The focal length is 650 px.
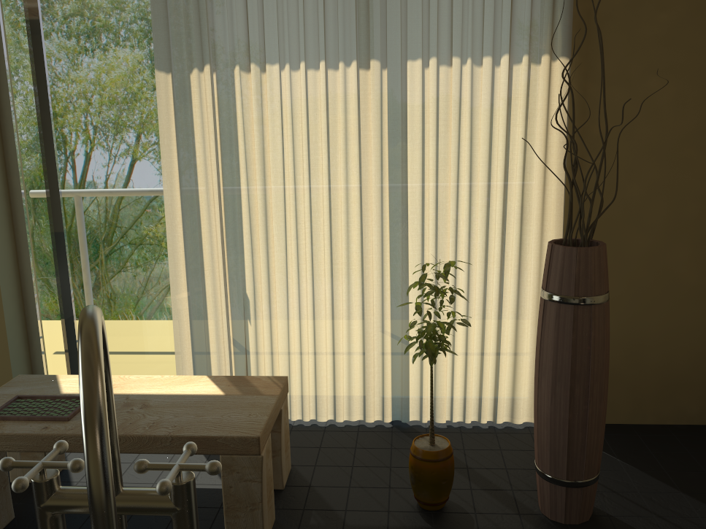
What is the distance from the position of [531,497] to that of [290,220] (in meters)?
1.48

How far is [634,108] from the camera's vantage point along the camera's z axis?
267 cm

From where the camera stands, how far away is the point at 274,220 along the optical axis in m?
2.87

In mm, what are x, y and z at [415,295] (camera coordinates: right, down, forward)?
(277, 140, 2891)

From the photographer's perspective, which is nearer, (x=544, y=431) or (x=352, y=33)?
(x=544, y=431)

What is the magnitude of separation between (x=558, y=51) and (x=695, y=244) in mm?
1019

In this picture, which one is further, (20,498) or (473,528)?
(20,498)

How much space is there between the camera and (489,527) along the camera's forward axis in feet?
7.34

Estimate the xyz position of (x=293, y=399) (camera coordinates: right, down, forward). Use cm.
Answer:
(-28, 63, 303)

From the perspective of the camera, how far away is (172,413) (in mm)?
2270

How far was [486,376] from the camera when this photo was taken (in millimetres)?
2919

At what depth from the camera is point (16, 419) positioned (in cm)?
224

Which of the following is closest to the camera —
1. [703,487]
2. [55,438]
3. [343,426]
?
[55,438]

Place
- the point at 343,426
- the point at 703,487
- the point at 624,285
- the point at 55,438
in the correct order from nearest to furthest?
the point at 55,438 < the point at 703,487 < the point at 624,285 < the point at 343,426

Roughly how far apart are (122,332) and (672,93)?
2753 mm

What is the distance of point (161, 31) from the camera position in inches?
107

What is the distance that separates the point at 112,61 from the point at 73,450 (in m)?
1.76

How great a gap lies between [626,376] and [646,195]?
0.82 m

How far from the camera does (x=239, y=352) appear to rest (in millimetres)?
3003

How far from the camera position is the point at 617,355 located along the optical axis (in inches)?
114

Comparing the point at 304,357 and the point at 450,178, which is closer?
the point at 450,178

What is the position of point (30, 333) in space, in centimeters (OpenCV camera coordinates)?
(-163, 35, 329)

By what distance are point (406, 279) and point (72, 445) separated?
57.4 inches
